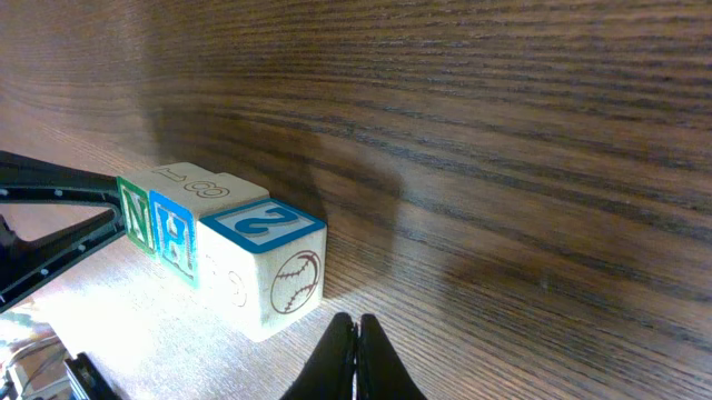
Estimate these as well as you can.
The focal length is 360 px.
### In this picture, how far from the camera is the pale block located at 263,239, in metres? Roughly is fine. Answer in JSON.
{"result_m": 0.10}

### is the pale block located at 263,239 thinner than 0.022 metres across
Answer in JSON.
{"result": false}

